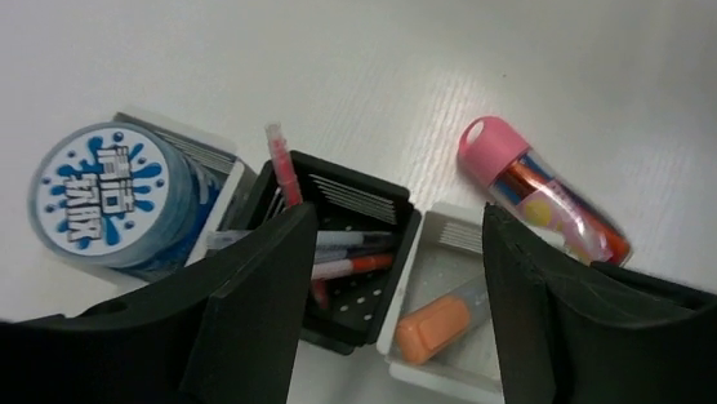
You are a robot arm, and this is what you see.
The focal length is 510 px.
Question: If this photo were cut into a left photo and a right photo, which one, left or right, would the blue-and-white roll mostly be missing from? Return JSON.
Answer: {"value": "right"}

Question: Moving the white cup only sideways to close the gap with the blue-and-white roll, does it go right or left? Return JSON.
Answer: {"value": "left"}

